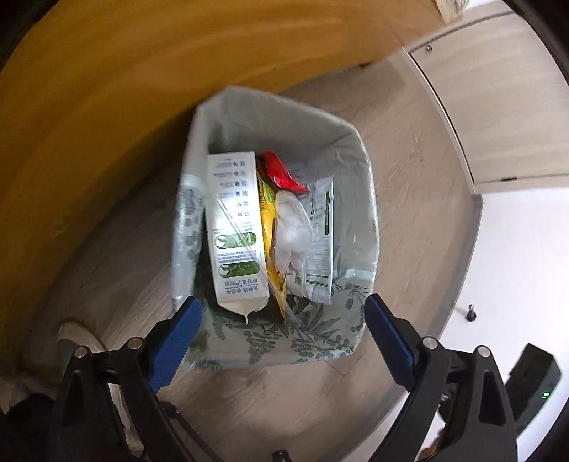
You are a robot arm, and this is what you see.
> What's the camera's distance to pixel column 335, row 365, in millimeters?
About 456 mm
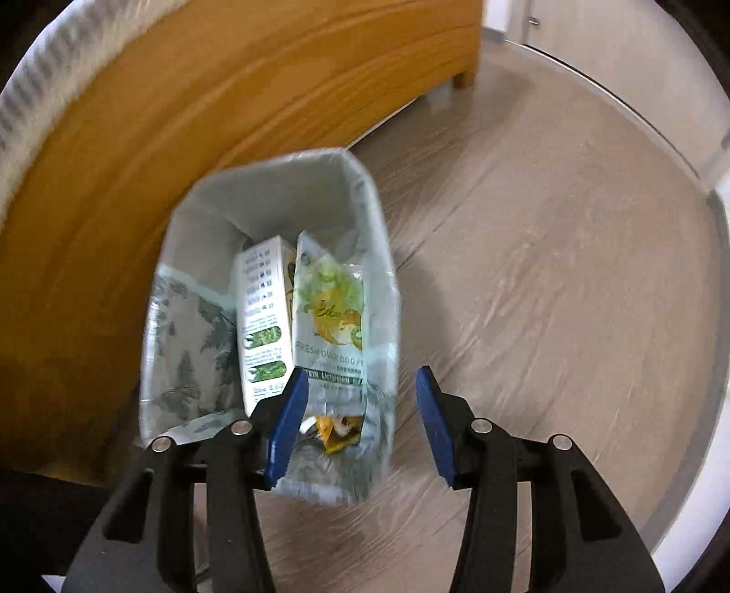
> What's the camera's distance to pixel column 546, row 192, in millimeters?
About 377 mm
